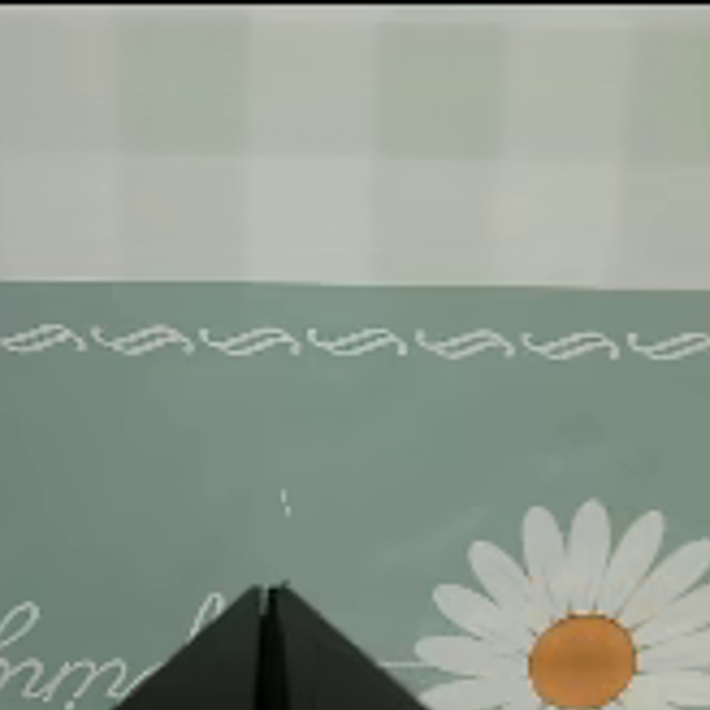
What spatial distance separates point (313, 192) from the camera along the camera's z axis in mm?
339

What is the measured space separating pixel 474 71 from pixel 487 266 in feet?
0.21

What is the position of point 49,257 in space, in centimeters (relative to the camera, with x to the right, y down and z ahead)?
(-10.4, -3.3, 33.2)

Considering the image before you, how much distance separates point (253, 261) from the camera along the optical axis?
0.34 metres

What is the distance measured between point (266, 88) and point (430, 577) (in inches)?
7.25

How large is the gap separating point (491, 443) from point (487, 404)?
1.5cm

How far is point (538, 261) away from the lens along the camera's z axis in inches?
13.85

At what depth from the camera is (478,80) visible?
33.8 cm

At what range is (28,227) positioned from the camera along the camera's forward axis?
1.081 feet

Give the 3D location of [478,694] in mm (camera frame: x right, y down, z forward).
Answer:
(47, 130, 378)

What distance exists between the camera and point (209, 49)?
0.33m

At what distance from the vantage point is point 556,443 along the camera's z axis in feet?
1.20

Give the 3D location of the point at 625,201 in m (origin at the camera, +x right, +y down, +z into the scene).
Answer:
(0.091, -0.052, 0.351)

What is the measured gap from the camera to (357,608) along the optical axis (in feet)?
1.21

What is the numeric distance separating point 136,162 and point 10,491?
12.4 cm

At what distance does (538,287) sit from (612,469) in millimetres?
73

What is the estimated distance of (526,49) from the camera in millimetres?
337

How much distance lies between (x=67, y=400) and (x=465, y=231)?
0.491ft
